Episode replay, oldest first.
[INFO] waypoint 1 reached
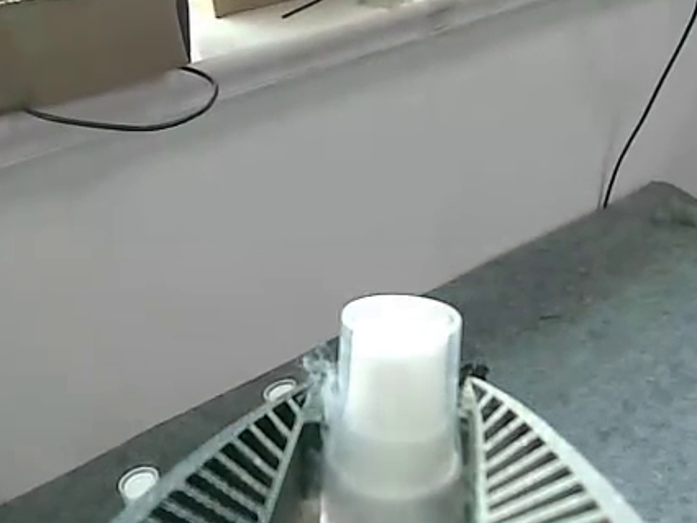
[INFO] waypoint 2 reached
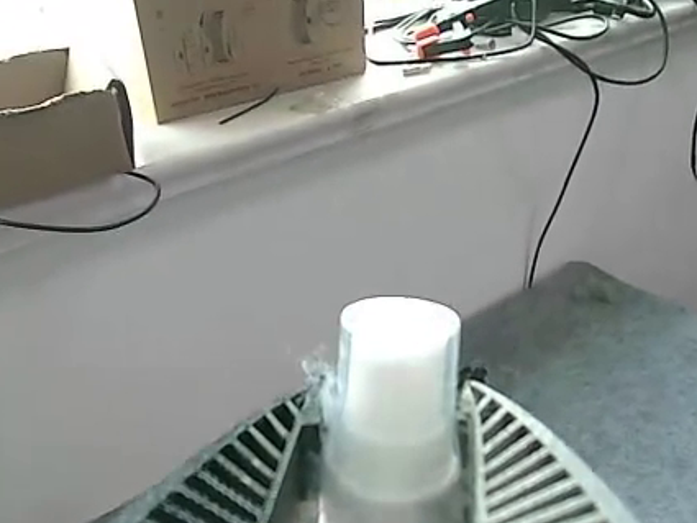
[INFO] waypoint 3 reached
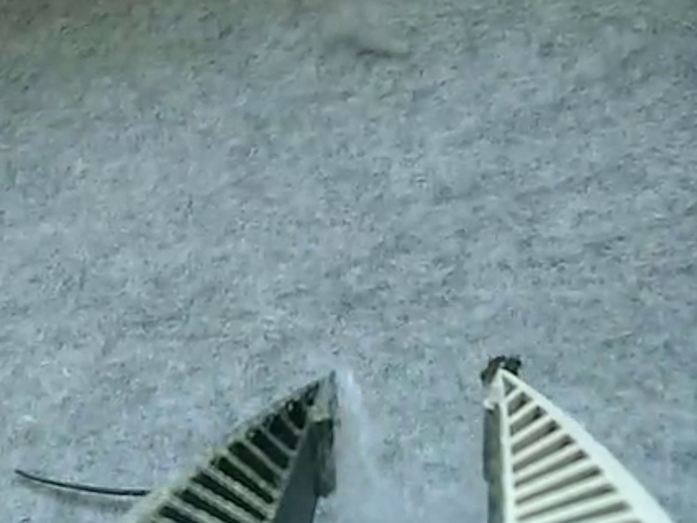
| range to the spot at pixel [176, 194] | 11.1 inches |
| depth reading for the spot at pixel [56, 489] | 9.1 inches |
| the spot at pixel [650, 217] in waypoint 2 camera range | 36.1 inches |
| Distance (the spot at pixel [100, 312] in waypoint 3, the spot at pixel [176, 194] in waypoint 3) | 2.1 inches |
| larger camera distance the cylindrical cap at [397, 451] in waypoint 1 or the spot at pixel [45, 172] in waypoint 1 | the spot at pixel [45, 172] in waypoint 1 |
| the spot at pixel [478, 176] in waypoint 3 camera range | 9.4 inches |
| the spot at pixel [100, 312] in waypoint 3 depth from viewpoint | 10.4 inches |
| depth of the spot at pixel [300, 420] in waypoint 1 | 4.9 inches |
